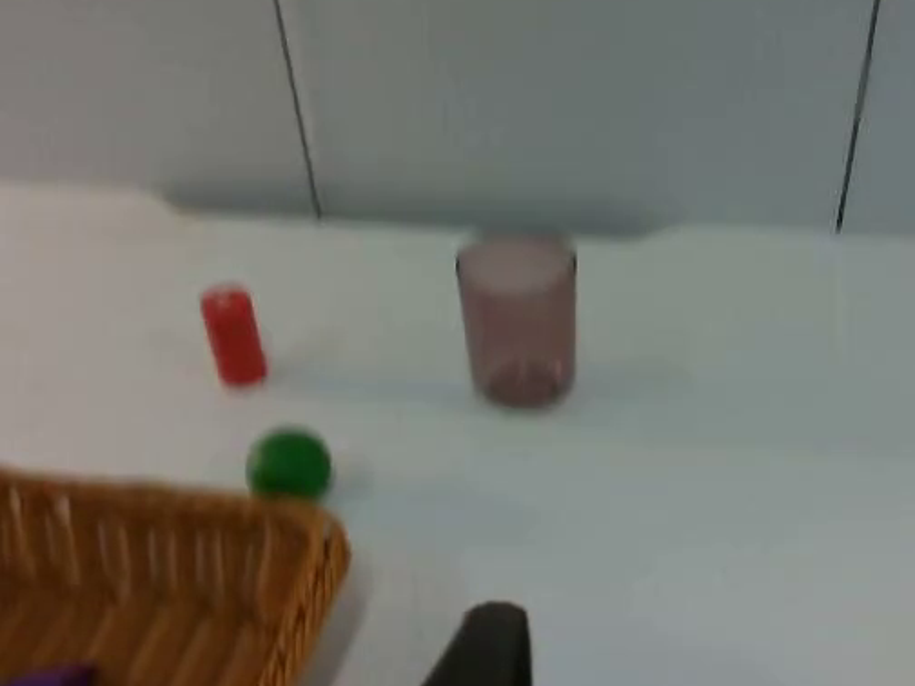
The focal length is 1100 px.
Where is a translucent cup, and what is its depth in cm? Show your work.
Pixel: (521, 294)
Opposite edges: (515, 239), (521, 408)
Apparent size = sqrt((521 - 515)**2 + (408 - 239)**2) = 169 px
Actual size ~ 10.1 cm
Distance = focal length * actual size / apparent size = 1100 * 10.1 / 169 = 65.7 cm
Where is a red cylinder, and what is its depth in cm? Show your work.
Pixel: (227, 313)
Opposite edges: (221, 285), (246, 386)
Apparent size = sqrt((246 - 221)**2 + (386 - 285)**2) = 104 px
Actual size ~ 6.6 cm
Distance = focal length * actual size / apparent size = 1100 * 6.6 / 104 = 69.8 cm
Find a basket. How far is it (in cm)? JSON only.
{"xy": [195, 594], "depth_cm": 54.2}
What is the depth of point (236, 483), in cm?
62.6
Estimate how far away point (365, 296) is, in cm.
77.5
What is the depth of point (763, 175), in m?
0.814
